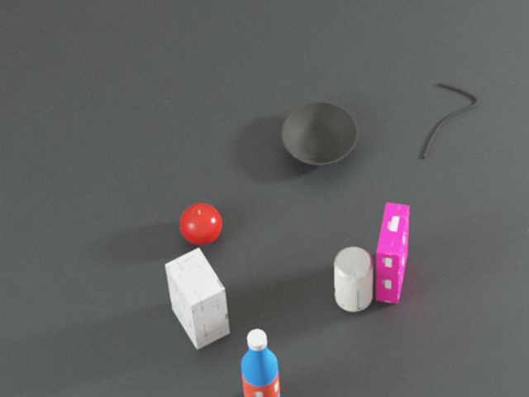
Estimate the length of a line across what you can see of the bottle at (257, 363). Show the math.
True size ≈ 5.7 cm
Edges: (241, 365), (276, 362)
Size in the image = √((276 − 241)² + (365 − 362)²) = 35 px
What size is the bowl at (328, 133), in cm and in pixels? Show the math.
True size ≈ 13.9 cm
Edges: (282, 133), (357, 133)
Size in the image = 357 − 282 = 75 px
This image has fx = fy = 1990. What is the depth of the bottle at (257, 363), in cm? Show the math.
Distance = focal length × true size ÷ size in the image = 1990 × 5.7 ÷ 35 = 324.1 cm
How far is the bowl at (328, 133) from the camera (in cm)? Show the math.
Distance = focal length × true size ÷ size in the image = 1990 × 13.9 ÷ 75 = 368.8 cm
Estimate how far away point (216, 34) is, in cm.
384.2
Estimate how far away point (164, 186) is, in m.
3.66
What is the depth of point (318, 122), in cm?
371.1
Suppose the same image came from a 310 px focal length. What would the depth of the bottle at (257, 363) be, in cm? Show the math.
Distance = focal length × true size ÷ size in the image = 310 × 5.7 ÷ 35 = 50.5 cm
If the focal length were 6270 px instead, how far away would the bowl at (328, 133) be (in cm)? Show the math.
Distance = focal length × true size ÷ size in the image = 6270 × 13.9 ÷ 75 = 1162.0 cm
